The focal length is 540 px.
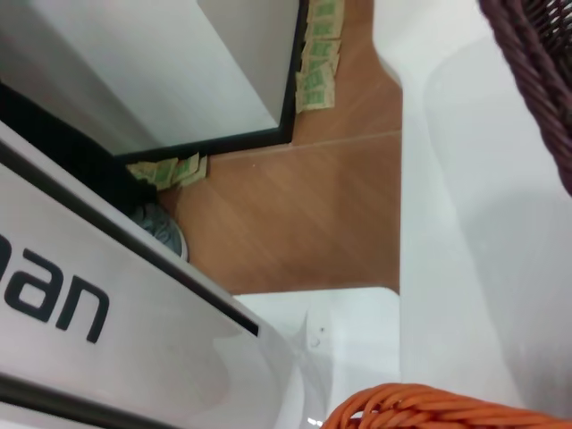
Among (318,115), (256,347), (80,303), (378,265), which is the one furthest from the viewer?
(318,115)

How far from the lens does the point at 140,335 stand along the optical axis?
0.483 meters

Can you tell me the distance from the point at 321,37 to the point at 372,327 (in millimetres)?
1171

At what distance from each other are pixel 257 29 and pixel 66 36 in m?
0.473

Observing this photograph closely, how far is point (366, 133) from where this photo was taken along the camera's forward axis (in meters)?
1.444

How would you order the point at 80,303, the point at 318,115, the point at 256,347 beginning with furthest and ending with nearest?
the point at 318,115 > the point at 256,347 > the point at 80,303

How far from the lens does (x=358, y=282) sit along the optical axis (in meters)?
1.240

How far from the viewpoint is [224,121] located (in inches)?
61.00

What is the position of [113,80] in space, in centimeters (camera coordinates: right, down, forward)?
(-47.9, -36.3, 146.6)

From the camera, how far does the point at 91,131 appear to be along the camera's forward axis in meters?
1.720

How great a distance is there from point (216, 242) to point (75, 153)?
1.417ft

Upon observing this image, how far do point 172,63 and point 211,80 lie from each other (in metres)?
0.103

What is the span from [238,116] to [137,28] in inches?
14.23

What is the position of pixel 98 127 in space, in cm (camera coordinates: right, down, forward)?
(-59.8, -27.4, 168.6)

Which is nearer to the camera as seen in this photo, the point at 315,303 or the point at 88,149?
the point at 315,303

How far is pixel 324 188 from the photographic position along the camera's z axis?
4.641 ft

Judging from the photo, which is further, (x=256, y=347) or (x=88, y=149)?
(x=88, y=149)

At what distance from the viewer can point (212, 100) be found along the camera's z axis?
4.831 ft

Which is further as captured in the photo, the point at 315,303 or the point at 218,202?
the point at 218,202

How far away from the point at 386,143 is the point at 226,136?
487 mm

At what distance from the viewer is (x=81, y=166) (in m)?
1.428

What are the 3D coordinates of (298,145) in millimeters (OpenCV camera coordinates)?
(17, -200, 1527)

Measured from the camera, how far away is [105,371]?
17.58 inches
